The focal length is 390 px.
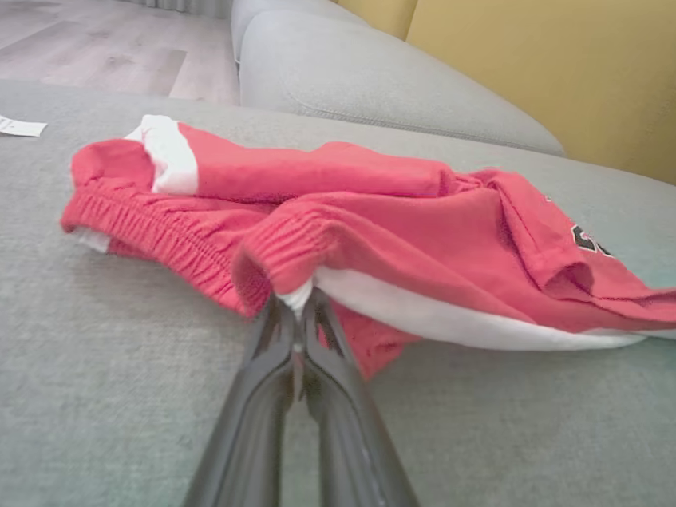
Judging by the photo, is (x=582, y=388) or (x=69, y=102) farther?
(x=69, y=102)

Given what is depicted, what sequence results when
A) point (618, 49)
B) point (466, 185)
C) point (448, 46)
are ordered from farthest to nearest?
point (448, 46)
point (618, 49)
point (466, 185)

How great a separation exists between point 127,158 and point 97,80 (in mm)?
1598

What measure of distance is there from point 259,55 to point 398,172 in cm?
89.2

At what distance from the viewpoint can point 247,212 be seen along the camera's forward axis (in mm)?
172

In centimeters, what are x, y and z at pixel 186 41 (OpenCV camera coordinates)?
(-88.5, -124.3, 223.1)

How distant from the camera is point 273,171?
18.4 centimetres

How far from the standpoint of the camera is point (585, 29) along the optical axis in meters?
0.816

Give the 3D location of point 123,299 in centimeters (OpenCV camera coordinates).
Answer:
(-9.1, 2.0, 15.6)

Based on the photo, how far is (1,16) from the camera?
73.60 inches

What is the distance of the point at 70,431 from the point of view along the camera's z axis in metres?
0.115

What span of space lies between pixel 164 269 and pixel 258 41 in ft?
3.600

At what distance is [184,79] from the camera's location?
1.664 metres

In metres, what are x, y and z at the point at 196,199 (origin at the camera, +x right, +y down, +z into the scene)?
(-0.064, -0.025, 0.172)

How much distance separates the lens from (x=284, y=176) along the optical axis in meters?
0.186

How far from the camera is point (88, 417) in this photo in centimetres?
12.0

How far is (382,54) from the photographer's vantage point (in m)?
0.938

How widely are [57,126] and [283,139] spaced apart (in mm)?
168

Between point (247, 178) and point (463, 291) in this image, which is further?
point (247, 178)

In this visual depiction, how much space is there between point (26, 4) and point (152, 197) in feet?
10.343

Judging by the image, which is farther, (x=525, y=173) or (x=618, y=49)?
(x=618, y=49)

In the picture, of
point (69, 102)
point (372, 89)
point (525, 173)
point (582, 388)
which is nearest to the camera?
point (582, 388)

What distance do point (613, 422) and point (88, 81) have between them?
5.808 feet
